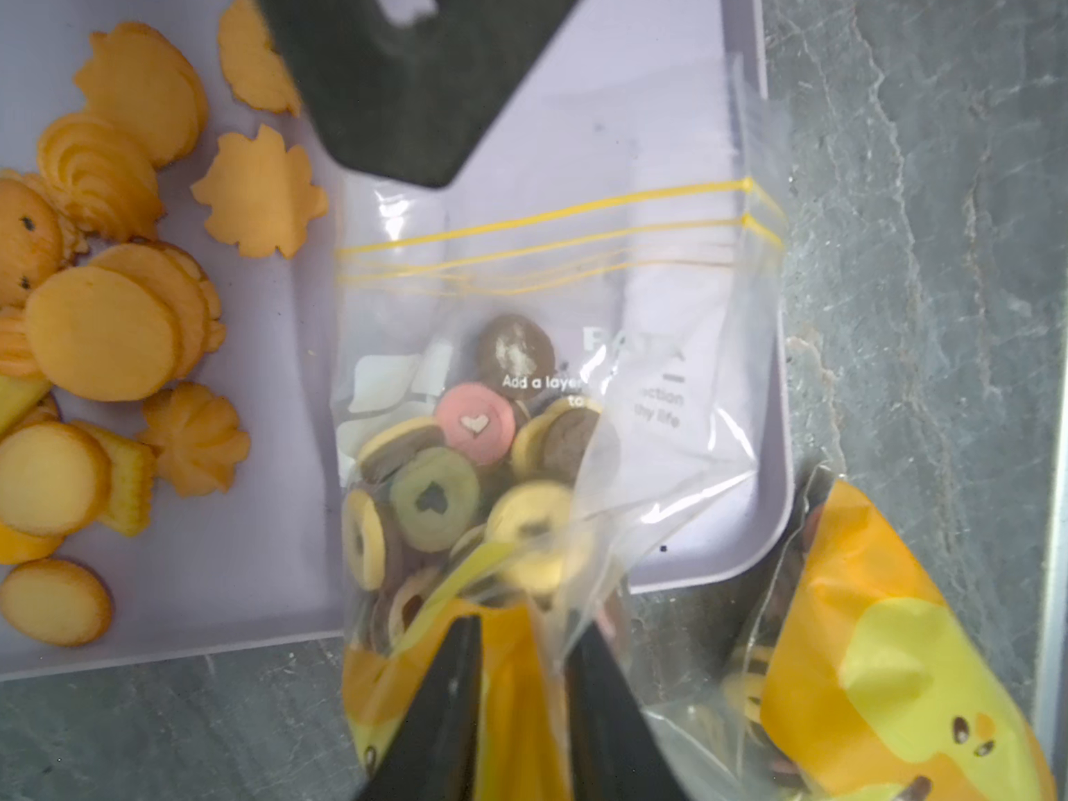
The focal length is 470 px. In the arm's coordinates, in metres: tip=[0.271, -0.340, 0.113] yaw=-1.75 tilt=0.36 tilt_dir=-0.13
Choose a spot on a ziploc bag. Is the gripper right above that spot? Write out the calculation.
Ziploc bag: at (498, 446)
Going straight down, the gripper lands at: (521, 643)
Error right in the image ≈ -0.009 m
Error up in the image ≈ 0.024 m
Image right, in the arm's axes = (cos(yaw), sin(yaw)) = (cos(-1.75), sin(-1.75)) = (-0.178, -0.984)
Image up, in the arm's axes = (-sin(yaw), cos(yaw)) = (0.984, -0.178)
Move = error right × image right + error up × image up = -0.009 × (-0.178, -0.984) + 0.024 × (0.984, -0.178) = (0.025, 0.005) m
New position = tip + move = (0.271, -0.340) + (0.025, 0.005) = (0.296, -0.335) m
Length of the move = √(0.025² + 0.005²) = 0.025 m
Lined up (within 0.02 m)? 0.025 ≥ 0.02, so no
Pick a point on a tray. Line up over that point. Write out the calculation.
Tray: at (239, 585)
Going straight down, the gripper lands at: (521, 643)
Error right in the image ≈ -0.123 m
Error up in the image ≈ -0.043 m (measured in the arm's xy plane; from this camera angle, the point appears above the landing spot)
Image right, in the arm's axes = (cos(yaw), sin(yaw)) = (cos(-1.75), sin(-1.75)) = (-0.178, -0.984)
Image up, in the arm's axes = (-sin(yaw), cos(yaw)) = (0.984, -0.178)
Move = error right × image right + error up × image up = -0.123 × (-0.178, -0.984) + (-0.043) × (0.984, -0.178) = (-0.020, 0.129) m
New position = tip + move = (0.271, -0.340) + (-0.020, 0.129) = (0.251, -0.211) m
Length of the move = √((-0.020)² + 0.129²) = 0.131 m
Lined up before moving (within 0.02 m)? 0.131 ≥ 0.02, so no
